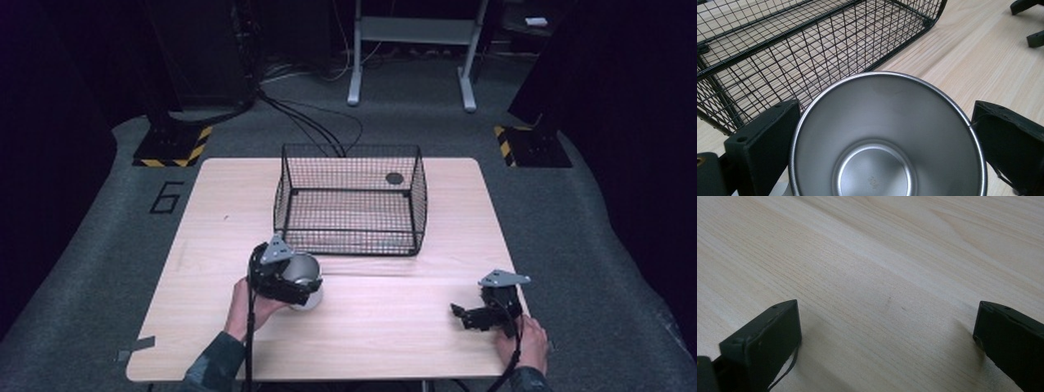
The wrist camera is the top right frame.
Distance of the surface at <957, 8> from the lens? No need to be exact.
14 inches

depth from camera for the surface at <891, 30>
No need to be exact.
12 inches

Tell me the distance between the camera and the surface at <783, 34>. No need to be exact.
5 inches

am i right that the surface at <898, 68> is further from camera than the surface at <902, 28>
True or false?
false

